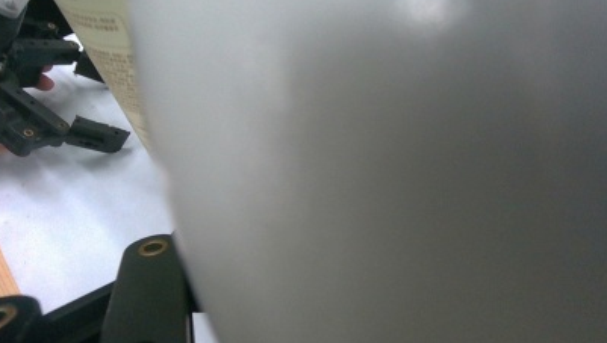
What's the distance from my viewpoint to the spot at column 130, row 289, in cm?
6.1 cm.

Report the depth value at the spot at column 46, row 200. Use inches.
9.7 in.

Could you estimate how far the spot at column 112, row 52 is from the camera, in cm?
14.0 cm.

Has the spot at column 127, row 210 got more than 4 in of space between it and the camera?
Yes.

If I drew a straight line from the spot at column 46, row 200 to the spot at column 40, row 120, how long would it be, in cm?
6.4 cm.

